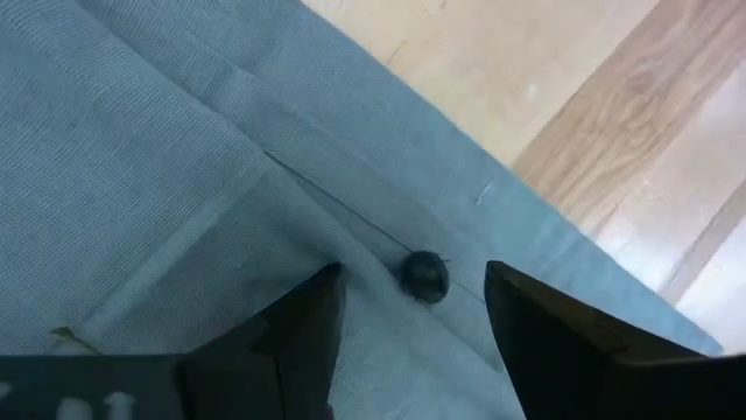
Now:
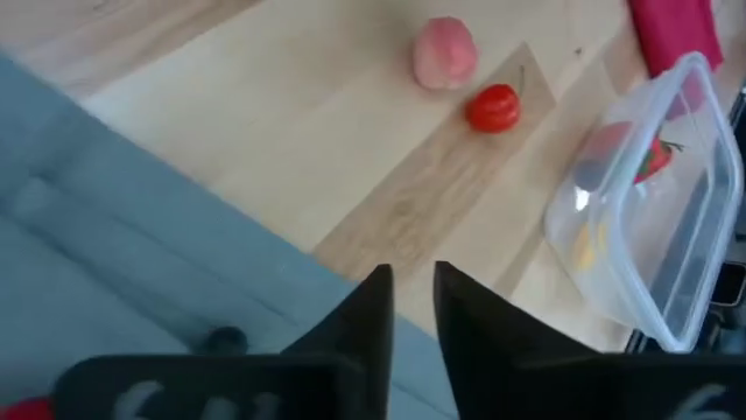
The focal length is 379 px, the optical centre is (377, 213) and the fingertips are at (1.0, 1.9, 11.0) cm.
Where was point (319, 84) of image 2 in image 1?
out of view
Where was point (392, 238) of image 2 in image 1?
[624, 122]
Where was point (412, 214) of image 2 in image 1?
[650, 91]
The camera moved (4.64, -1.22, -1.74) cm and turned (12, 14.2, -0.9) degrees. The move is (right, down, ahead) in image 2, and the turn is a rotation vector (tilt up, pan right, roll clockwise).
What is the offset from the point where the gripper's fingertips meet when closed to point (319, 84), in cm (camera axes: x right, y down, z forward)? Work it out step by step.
In image 1: out of view, so can't triangulate
Estimated depth ≈ 15.7 cm
Right of the camera = (x − centre x) × depth ÷ focal length = (319 − 377) × 15.7 ÷ 379 = -2.4 cm
Down from the camera = (y − centre y) × depth ÷ focal length = (84 − 213) × 15.7 ÷ 379 = -5.3 cm
From the fingertips = (right, down, depth) − fingertips = (-2.4, -5.3, 15.7) − (1.0, 1.9, 11.0) = (-3.4, -7.2, 4.7) cm
If I closed now, would that point be between the fingertips? no
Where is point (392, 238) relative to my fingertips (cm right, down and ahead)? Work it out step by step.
In image 1: (624, 122)
Lens distortion: small
With the camera's turn undone = (624, 122) rotated by (-12, -14.2, 0.9) degrees = (503, 212)
Parallax in x = 503 − 392 = 111 px
Pixels from centre = 503 − 377 = 126 px
Depth = (focal length × move right − pixels from centre × move ahead) ÷ parallax = (379 × 4.64 − 126 × (-1.74)) ÷ 111 = (1758.56 − (-219.24)) ÷ 111 = 1977.8 ÷ 111 = 17.8 cm
Right of the camera = (x − centre x) × depth ÷ focal length = (392 − 377) × 17.8 ÷ 379 = 0.7 cm
Down from the camera = (y − centre y) × depth ÷ focal length = (238 − 213) × 17.8 ÷ 379 = 1.2 cm
From the fingertips = (right, down, depth) − fingertips = (0.7, 1.2, 17.8) − (1.0, 1.9, 11.0) = (-0.3, -0.7, 6.8) cm
If I closed now, would that point be between the fingertips? no
